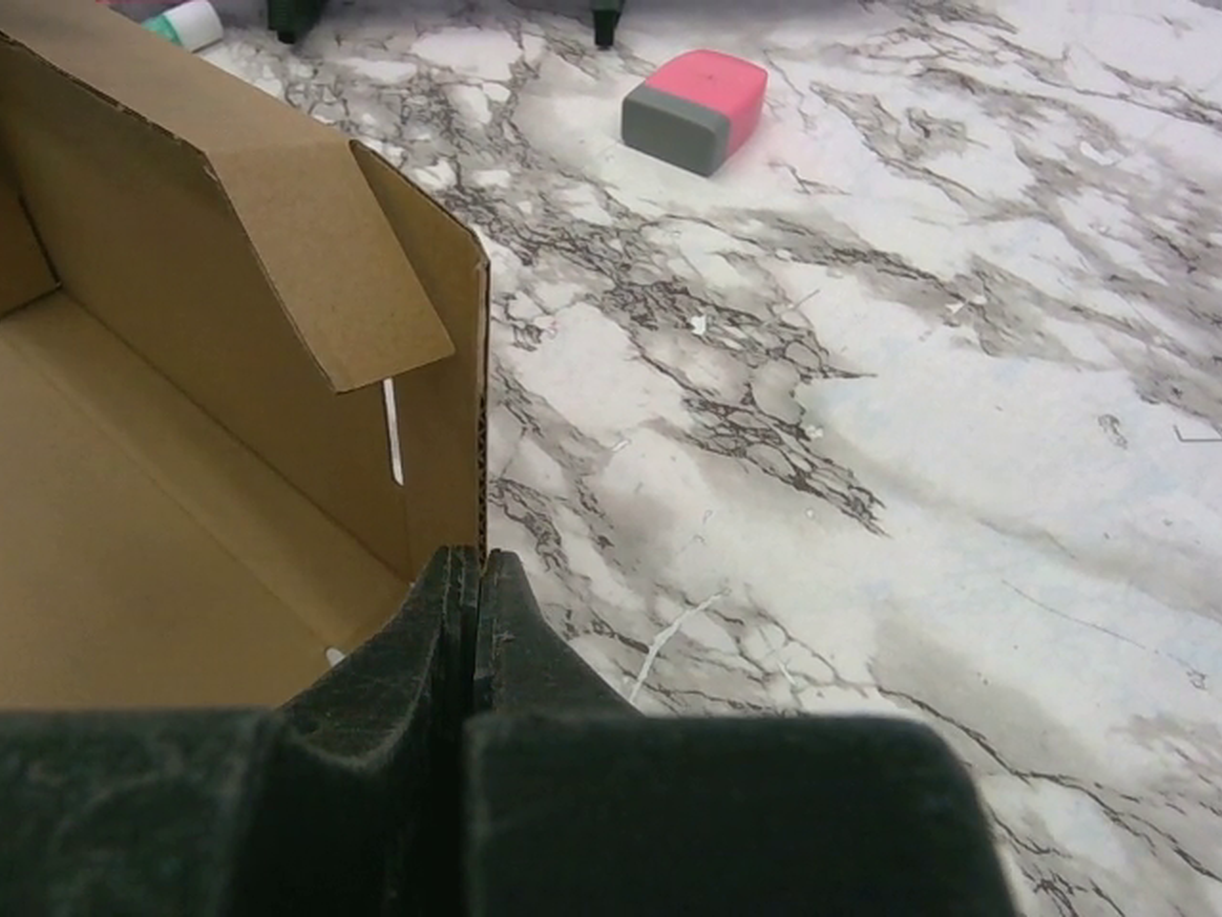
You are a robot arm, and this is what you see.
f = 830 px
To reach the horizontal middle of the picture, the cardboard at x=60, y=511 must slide right.
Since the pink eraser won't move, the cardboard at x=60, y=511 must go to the right in the image to meet it.
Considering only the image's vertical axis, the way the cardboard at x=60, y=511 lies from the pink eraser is down.
